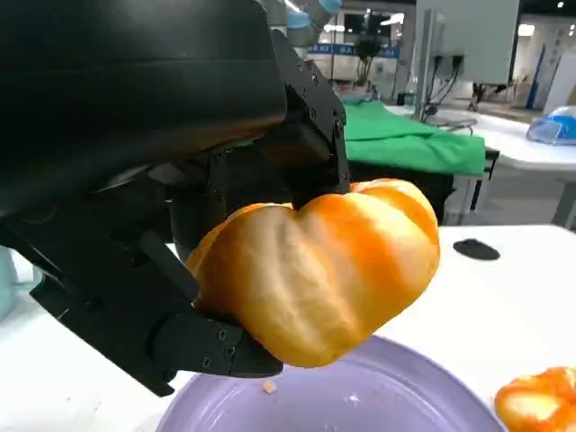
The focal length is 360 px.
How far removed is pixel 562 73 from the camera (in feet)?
17.215

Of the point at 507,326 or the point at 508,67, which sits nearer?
the point at 507,326

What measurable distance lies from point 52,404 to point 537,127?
3.819 ft

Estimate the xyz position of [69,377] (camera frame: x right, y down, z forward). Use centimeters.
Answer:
(-16.2, 11.7, 25.4)

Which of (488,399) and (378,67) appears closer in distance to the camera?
(488,399)

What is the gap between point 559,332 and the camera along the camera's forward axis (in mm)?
326

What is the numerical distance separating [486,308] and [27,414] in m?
0.392

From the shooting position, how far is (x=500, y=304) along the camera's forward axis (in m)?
0.364

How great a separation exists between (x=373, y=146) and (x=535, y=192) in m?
3.067

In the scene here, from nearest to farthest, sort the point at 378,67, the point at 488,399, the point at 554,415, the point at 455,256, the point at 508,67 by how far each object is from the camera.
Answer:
the point at 554,415
the point at 488,399
the point at 455,256
the point at 508,67
the point at 378,67

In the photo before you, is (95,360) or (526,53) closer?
(95,360)

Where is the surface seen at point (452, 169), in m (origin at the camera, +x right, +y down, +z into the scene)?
(0.314, -0.095, 0.696)

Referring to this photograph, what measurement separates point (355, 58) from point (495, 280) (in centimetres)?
527.6

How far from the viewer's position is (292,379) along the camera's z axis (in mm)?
254

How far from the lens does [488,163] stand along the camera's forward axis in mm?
717

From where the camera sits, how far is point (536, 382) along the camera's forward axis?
0.780 feet

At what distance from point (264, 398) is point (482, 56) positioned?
1128 mm

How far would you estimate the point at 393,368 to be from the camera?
0.835 ft

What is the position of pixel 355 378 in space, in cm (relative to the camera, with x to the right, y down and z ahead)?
(4.5, 11.7, 25.6)

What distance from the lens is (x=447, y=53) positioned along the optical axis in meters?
1.155

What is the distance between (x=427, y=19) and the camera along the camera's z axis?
1.152 metres

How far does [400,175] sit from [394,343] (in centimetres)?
50.2

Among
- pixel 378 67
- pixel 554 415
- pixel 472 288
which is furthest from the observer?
pixel 378 67
